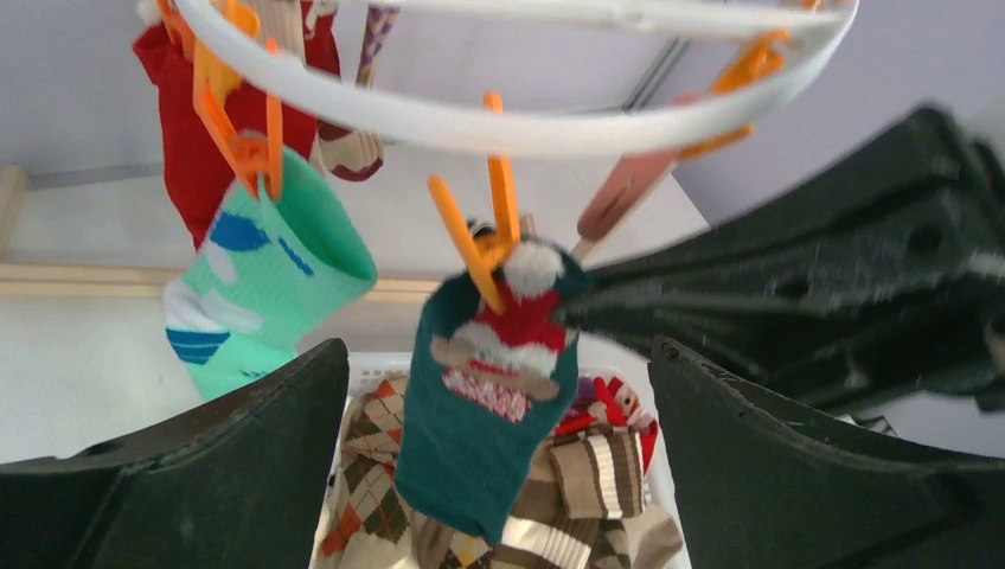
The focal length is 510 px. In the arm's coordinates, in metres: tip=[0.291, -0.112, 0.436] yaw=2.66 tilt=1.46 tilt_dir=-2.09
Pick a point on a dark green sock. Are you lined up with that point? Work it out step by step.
Dark green sock: at (474, 440)
Where the gripper would land if it went straight down: (370, 513)
Gap right in the image ≈ 0.023 m
Gap up in the image ≈ 0.003 m
Image right, in the arm's axes = (cos(yaw), sin(yaw)) = (cos(2.66), sin(2.66)) = (-0.886, 0.463)
Image up, in the arm's axes = (-sin(yaw), cos(yaw)) = (-0.463, -0.886)
Move = gap right * image right + gap up * image up = 0.023 * (-0.886, 0.463) + 0.003 * (-0.463, -0.886) = (-0.022, 0.008) m
Goal = tip + move = (0.291, -0.112) + (-0.022, 0.008) = (0.269, -0.104) m
Length of the move = sqrt((-0.022)^2 + 0.008^2) = 0.023 m
Lined up (within 0.02 m)? 0.023 >= 0.02, so no
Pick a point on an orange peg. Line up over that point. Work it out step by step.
Orange peg: at (495, 242)
Where the gripper would land if it went straight down: (370, 513)
Gap right in the image ≈ 0.003 m
Gap up in the image ≈ 0.048 m
Image right, in the arm's axes = (cos(yaw), sin(yaw)) = (cos(2.66), sin(2.66)) = (-0.886, 0.463)
Image up, in the arm's axes = (-sin(yaw), cos(yaw)) = (-0.463, -0.886)
Move = gap right * image right + gap up * image up = 0.003 * (-0.886, 0.463) + 0.048 * (-0.463, -0.886) = (-0.025, -0.041) m
Goal = tip + move = (0.291, -0.112) + (-0.025, -0.041) = (0.266, -0.153) m
Length of the move = sqrt((-0.025)^2 + (-0.041)^2) = 0.048 m
Lined up already (within 0.02 m)? 0.048 >= 0.02, so no
